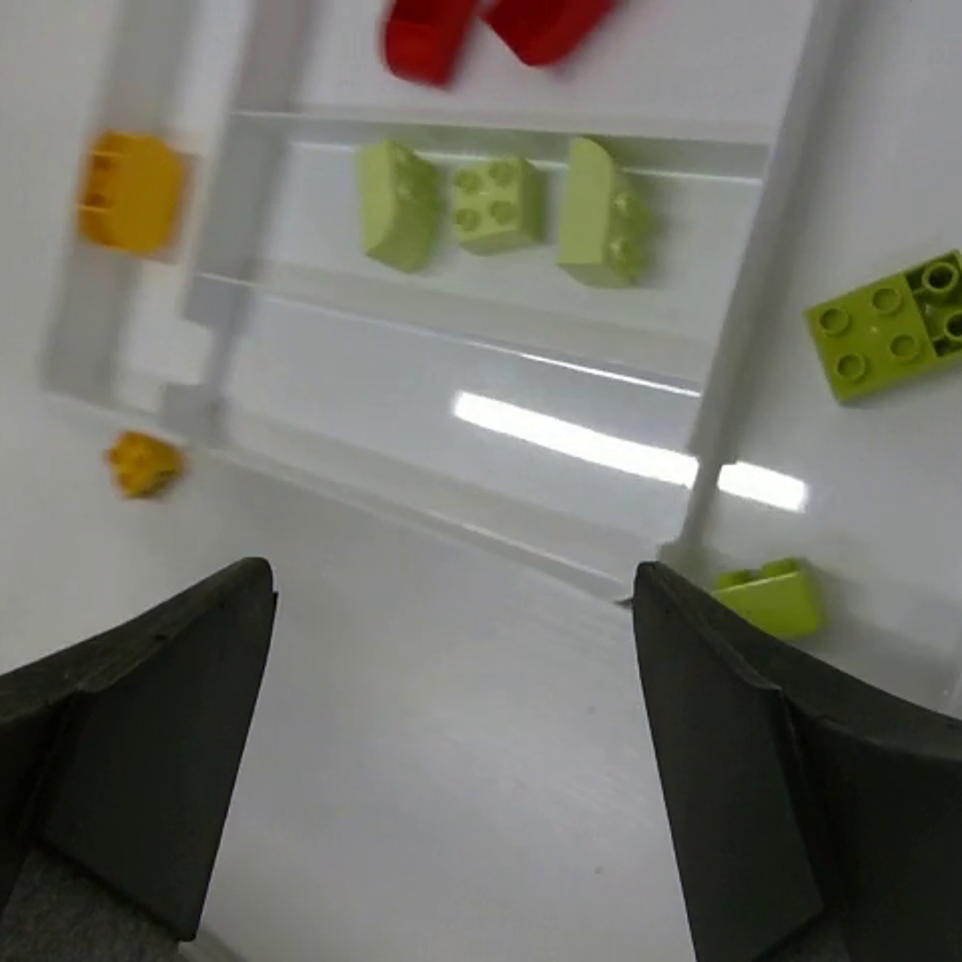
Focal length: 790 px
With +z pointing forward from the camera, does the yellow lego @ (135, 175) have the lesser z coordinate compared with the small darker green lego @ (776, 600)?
No.
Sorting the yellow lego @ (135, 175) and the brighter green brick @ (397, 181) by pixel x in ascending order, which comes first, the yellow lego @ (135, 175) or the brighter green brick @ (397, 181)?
The yellow lego.
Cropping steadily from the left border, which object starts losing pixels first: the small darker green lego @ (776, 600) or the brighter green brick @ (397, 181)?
The brighter green brick.
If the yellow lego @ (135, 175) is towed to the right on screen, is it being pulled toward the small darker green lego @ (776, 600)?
Yes.
